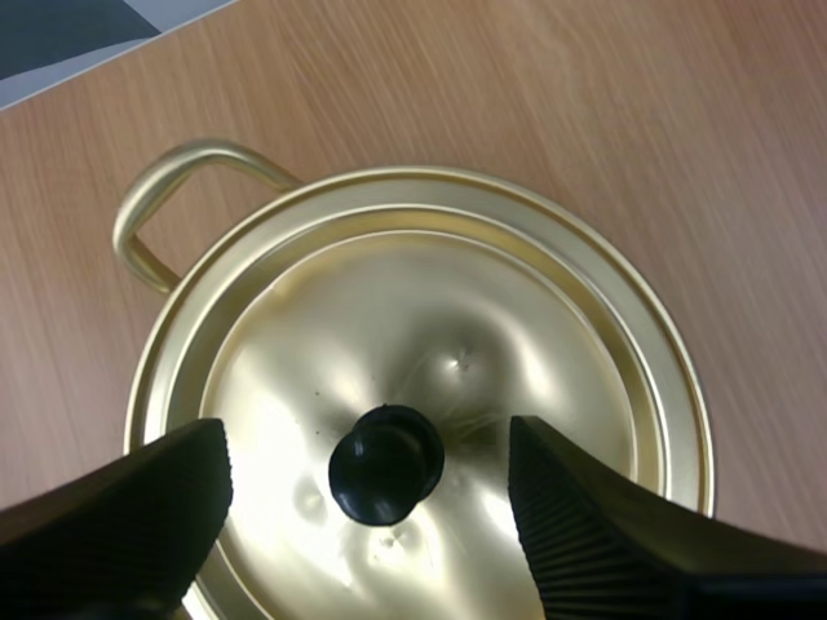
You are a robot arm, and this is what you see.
- the black knob estimated length: 3.3 centimetres
- the black knob physical width: 2.3 centimetres
- more distant of the lid / the black knob: the lid
